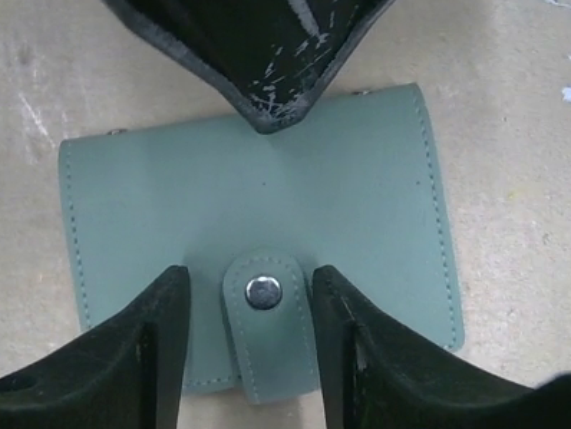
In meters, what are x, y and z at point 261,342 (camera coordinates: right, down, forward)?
(-0.006, 0.034, 0.149)

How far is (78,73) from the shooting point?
0.170m

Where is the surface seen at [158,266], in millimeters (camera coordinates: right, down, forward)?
(-35, 14, 152)

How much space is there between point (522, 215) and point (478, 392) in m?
0.146

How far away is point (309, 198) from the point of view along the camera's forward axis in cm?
15.4

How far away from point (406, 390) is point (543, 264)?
0.407 feet

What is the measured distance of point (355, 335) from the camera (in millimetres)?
96

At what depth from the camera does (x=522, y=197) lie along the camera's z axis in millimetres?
174

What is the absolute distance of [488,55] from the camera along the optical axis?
0.175m

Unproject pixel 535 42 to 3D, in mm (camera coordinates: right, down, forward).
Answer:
(76, -53, 176)

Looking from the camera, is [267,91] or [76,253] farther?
[76,253]

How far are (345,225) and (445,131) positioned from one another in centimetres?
4.7

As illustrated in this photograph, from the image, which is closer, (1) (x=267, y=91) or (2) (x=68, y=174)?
(1) (x=267, y=91)

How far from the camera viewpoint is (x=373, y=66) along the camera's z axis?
173 mm

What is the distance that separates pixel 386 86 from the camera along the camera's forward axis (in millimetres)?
173

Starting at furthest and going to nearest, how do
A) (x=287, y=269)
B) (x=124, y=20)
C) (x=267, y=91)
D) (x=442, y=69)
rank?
(x=442, y=69) > (x=287, y=269) > (x=267, y=91) > (x=124, y=20)

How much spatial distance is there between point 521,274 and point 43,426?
6.17 inches

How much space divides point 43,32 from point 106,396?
0.139 m

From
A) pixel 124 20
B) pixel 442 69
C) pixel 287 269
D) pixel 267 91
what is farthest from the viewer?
pixel 442 69

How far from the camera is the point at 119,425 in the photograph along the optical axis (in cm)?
7.1

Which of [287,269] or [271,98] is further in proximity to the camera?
[287,269]

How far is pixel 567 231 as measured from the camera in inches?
6.88

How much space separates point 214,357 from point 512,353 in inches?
3.57
